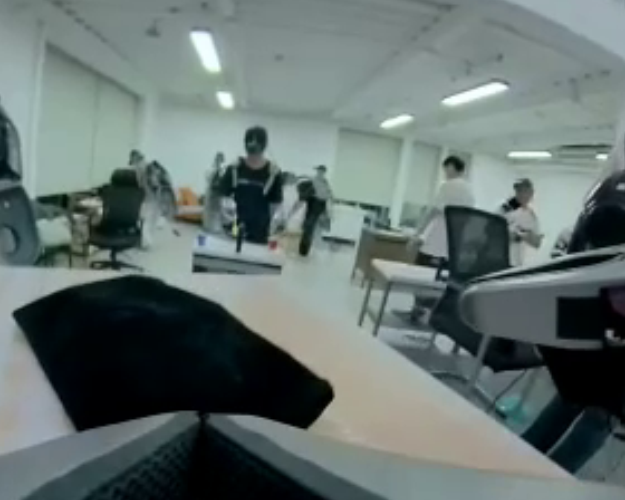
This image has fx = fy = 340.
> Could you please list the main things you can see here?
I can see a table with a dark flat item on it, office chairs, desks, several people, and ceiling lights.
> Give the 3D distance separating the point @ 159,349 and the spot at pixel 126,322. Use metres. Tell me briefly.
Roughly 0.05 meters in a straight line.
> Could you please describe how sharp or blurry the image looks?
Rather blurry and low in detail
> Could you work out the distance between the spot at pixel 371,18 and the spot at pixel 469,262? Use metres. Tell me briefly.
approx 2.52 meters
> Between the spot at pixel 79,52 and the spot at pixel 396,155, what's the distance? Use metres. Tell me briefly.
Roughly 5.07 meters in a straight line.
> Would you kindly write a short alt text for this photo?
A wide-angle view over a work table into a bright white room where several people are standing.
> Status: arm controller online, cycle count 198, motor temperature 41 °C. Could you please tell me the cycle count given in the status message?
198 cycles
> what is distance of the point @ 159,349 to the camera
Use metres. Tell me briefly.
The camera is 0.28 meters from the point @ 159,349.
